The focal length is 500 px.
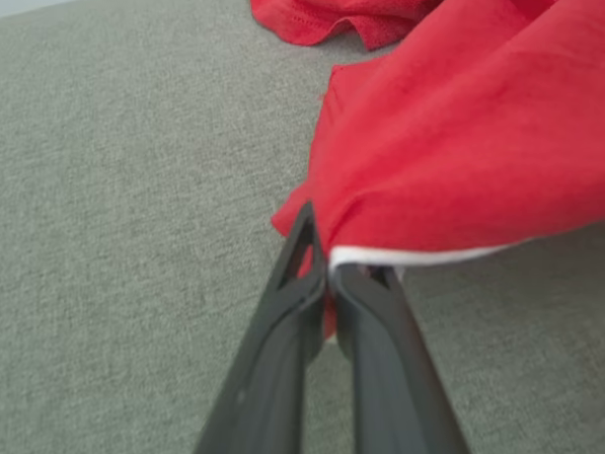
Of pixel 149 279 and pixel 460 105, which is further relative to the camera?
pixel 149 279

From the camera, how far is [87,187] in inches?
8.02

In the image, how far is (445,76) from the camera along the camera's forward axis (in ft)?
0.516

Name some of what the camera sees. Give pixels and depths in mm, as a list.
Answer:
- garment (587, 79): 146 mm

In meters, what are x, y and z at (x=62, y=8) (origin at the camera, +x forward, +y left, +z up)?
(0.354, 0.180, 0.162)

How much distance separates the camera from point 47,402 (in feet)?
0.510

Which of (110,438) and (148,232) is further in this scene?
(148,232)

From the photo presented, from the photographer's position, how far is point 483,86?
139mm

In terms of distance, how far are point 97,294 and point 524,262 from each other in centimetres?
14.3

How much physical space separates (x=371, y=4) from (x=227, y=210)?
123 mm

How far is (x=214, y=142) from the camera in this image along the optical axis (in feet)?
0.690

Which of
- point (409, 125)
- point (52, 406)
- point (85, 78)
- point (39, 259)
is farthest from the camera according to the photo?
point (85, 78)

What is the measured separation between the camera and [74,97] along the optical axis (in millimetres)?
248

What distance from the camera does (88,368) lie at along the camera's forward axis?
0.160 metres

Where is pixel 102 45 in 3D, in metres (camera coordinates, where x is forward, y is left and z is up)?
(0.284, 0.119, 0.108)

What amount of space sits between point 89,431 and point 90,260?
5.8 centimetres

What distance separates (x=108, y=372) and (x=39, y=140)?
4.94 inches

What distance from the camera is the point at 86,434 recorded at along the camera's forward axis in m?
0.150
